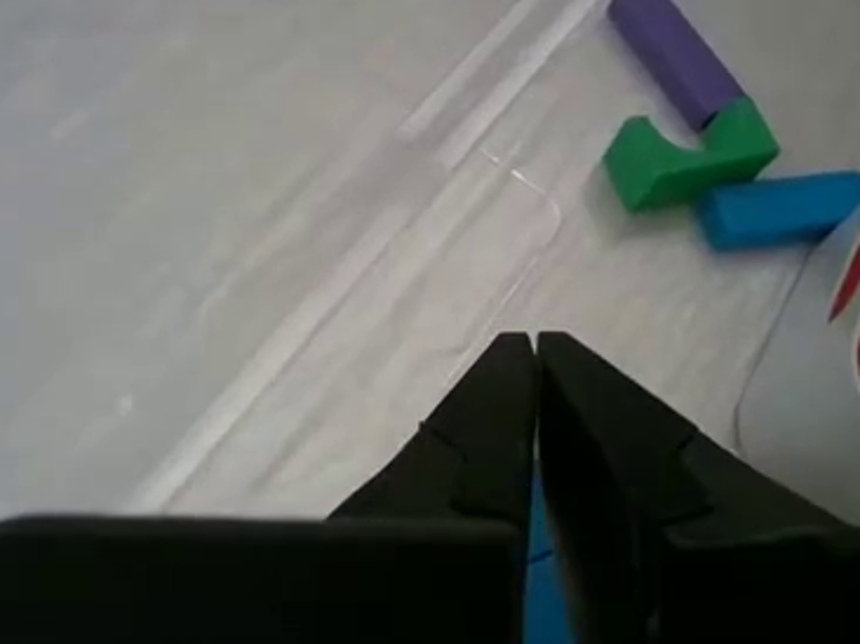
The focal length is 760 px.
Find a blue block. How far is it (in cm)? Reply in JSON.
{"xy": [783, 205], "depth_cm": 32.2}
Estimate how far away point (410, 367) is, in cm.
28.0
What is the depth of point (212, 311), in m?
0.28
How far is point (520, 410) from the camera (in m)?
0.08
